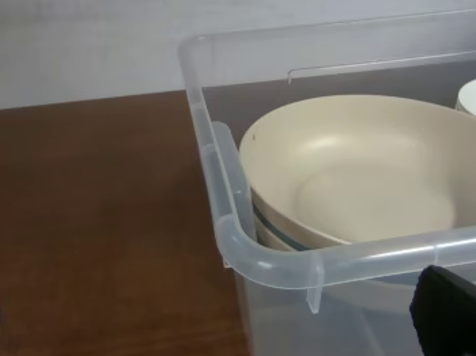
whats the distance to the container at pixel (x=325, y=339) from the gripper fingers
19.4cm
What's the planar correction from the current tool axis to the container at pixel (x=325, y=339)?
right 6.9cm, down 14.6cm
